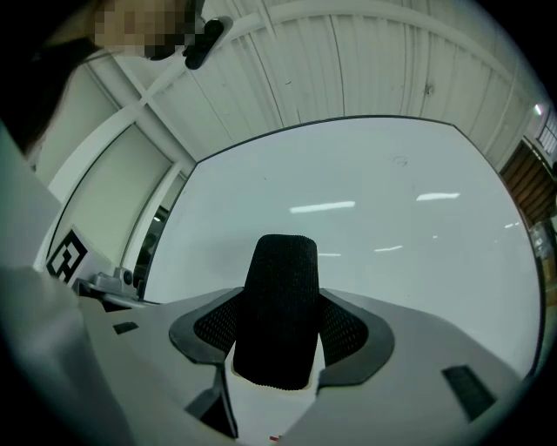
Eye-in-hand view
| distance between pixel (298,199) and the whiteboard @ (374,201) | 0.145 m |
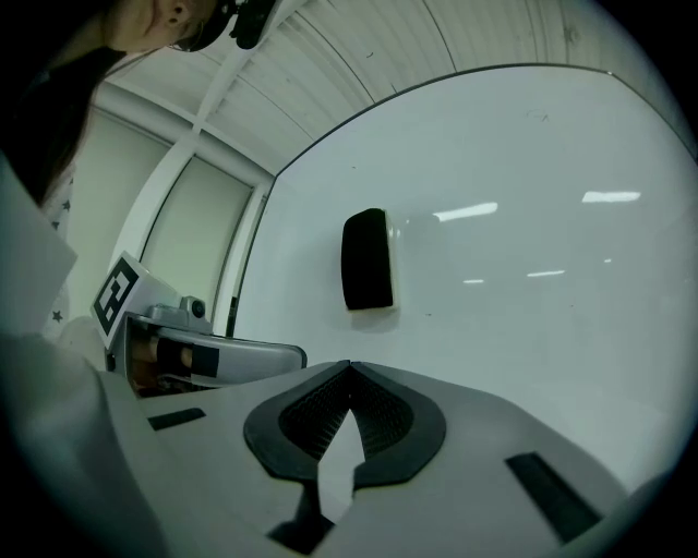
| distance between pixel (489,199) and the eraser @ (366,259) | 0.148 m |
